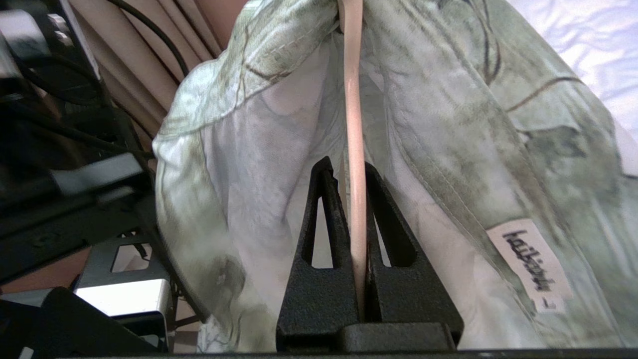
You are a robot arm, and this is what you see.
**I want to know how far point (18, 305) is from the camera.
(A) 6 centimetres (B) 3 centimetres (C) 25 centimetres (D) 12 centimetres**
(C) 25 centimetres

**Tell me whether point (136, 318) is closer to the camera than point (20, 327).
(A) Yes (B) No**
(B) No

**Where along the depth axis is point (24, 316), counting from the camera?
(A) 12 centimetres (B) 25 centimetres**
(B) 25 centimetres

